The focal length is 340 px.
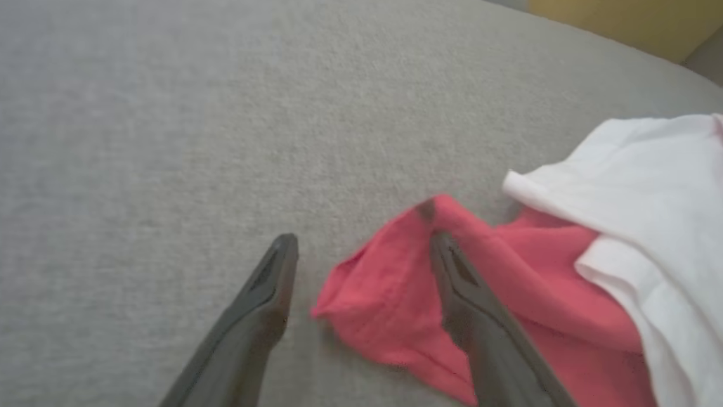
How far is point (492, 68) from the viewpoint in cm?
22.0

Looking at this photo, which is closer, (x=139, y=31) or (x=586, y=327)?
(x=586, y=327)

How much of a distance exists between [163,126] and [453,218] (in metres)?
0.11

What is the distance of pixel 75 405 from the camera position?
0.249 feet

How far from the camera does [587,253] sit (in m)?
0.11

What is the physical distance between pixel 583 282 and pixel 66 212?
0.16 metres

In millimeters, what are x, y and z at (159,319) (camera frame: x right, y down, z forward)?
(-54, 31, 90)

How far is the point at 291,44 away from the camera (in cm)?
17.4

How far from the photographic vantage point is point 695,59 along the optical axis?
0.61 metres

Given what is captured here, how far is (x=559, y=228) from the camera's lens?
11.9 cm

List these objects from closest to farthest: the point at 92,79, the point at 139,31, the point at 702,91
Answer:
the point at 92,79 → the point at 139,31 → the point at 702,91

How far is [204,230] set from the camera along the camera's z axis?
0.351 ft

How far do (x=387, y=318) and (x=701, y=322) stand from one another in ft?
0.34

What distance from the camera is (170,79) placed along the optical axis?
13.8 cm

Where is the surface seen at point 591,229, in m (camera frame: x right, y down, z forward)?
(0.080, 0.009, 0.118)

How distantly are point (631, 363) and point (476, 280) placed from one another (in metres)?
0.08

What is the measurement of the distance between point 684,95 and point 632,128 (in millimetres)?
241

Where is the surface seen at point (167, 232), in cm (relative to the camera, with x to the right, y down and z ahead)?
(-5.9, 0.9, 10.3)

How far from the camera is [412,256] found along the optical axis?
0.11m

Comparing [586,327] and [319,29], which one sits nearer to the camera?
[586,327]

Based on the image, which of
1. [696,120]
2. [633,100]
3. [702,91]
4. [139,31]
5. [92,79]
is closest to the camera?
[92,79]

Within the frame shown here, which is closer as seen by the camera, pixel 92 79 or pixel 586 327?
pixel 586 327

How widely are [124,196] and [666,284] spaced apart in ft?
0.57
